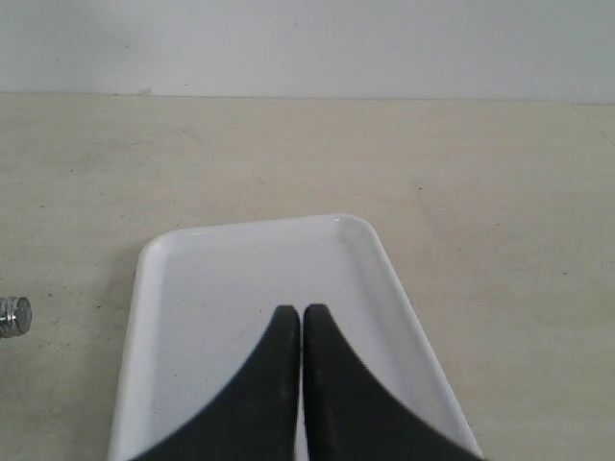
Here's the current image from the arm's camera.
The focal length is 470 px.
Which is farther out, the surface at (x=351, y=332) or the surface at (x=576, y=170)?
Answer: The surface at (x=576, y=170).
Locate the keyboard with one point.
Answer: Not visible.
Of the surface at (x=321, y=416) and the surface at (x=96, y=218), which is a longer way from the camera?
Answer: The surface at (x=96, y=218).
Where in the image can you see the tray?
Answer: (x=159, y=289)
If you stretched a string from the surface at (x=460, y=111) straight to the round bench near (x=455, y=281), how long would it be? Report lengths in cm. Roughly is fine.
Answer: Not in frame.
